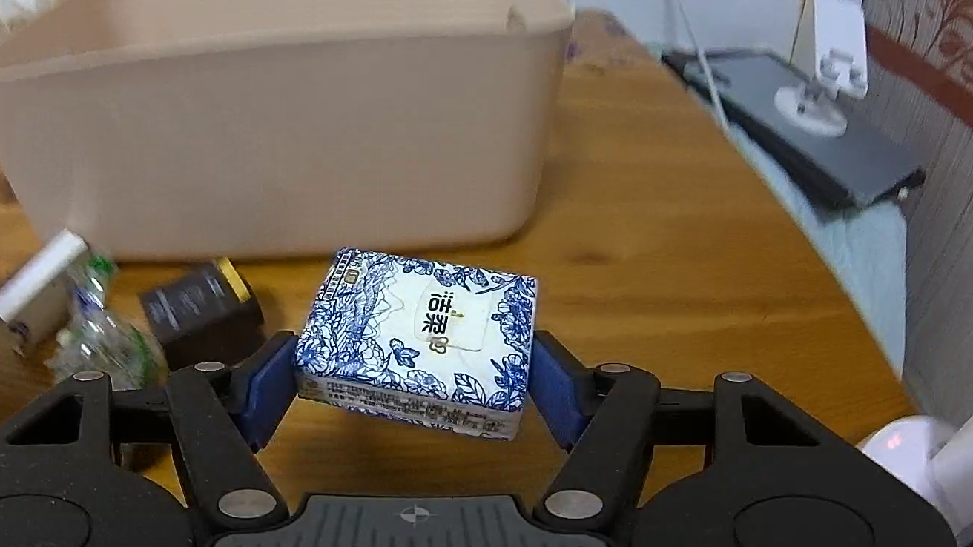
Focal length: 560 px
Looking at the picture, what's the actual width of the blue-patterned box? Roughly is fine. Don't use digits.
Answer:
two inches
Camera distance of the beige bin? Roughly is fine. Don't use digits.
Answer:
eight inches
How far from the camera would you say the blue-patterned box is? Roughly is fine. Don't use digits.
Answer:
five inches
